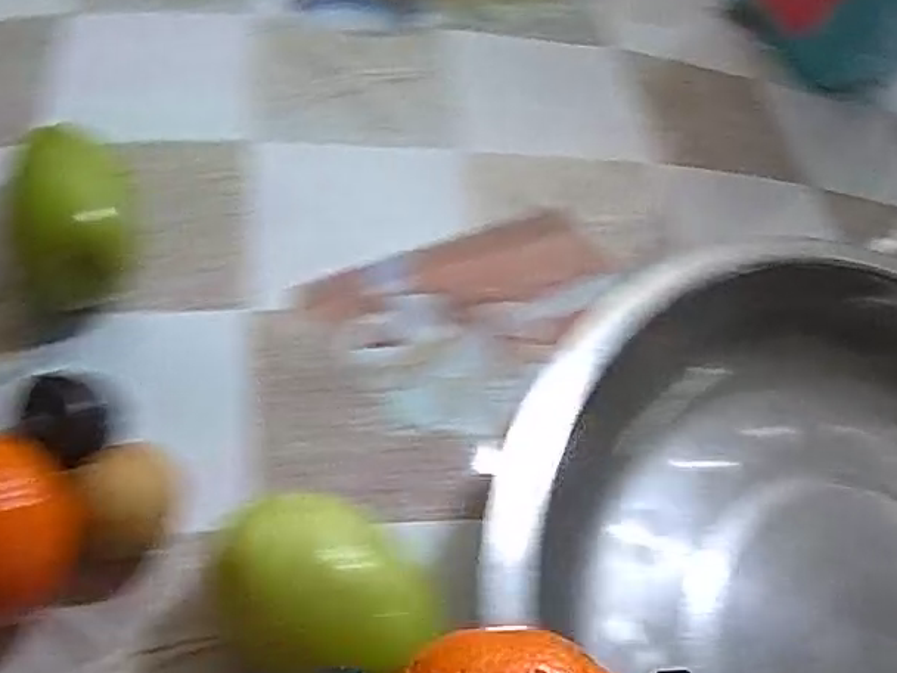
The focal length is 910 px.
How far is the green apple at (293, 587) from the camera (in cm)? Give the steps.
Actual size ≈ 4.4 cm
Opposite edges: (213, 587), (433, 587)
Size in pixels = 433 − 213 = 220 px
Distance = focal length × actual size / size in pixels = 910 × 4.4 / 220 = 18.2 cm
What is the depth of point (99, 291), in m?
0.207
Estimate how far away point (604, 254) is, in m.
0.272
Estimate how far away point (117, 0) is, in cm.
27.1
